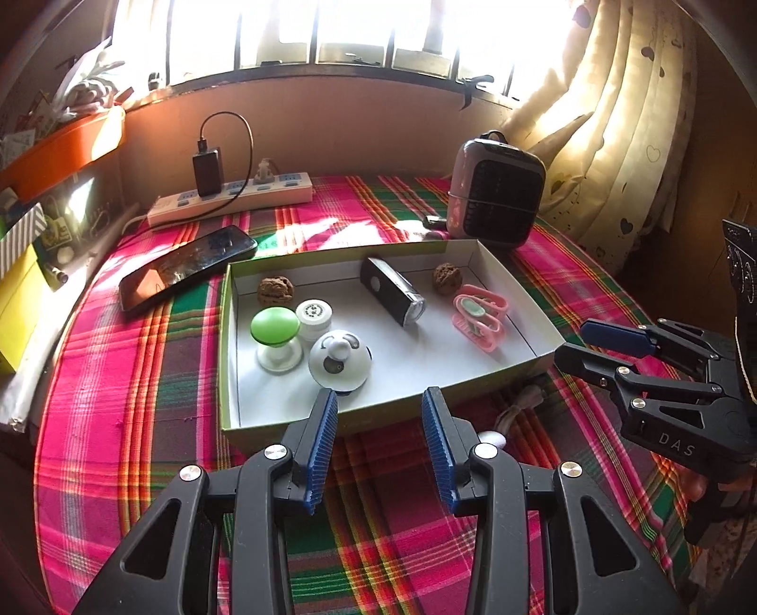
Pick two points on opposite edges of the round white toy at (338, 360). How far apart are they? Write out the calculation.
Real span ~ 4.0 cm
Edge pixels: (312, 347), (368, 375)
Span in pixels = sqrt((368 - 312)**2 + (375 - 347)**2) = 63 px
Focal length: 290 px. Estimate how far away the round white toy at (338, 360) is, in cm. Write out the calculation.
Distance from the camera = focal length * real span / span in pixels = 290 * 4.0 / 63 = 18.4 cm
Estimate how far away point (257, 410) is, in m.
0.17
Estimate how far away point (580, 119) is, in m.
0.37
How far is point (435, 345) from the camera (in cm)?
22.4
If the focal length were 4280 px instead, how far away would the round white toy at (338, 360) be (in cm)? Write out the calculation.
Distance from the camera = focal length * real span / span in pixels = 4280 * 4.0 / 63 = 271.7 cm
